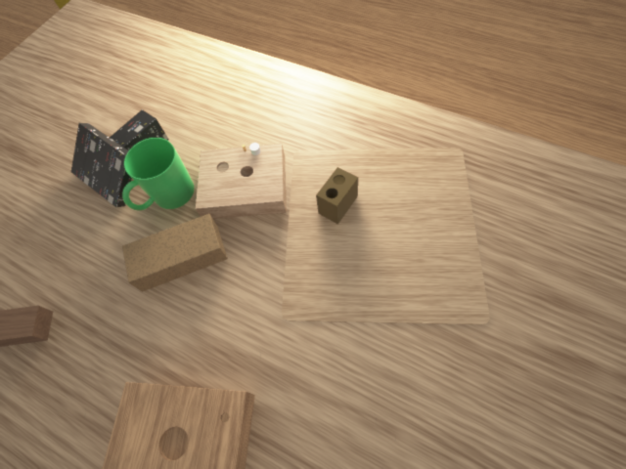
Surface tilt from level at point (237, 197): 0°
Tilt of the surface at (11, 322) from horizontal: 0°
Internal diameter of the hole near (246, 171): 0.9in
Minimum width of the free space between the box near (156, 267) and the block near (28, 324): 5.7in
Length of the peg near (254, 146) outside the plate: 0.5in
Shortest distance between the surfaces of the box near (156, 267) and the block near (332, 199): 6.7in
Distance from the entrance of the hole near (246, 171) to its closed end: 1.1in
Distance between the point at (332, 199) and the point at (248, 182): 6.1in
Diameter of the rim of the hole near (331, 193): 0.8in
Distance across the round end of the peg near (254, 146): 0.7in
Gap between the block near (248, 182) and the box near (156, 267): 0.6in
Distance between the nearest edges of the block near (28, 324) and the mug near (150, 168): 7.9in
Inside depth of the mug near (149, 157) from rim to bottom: 3.8in
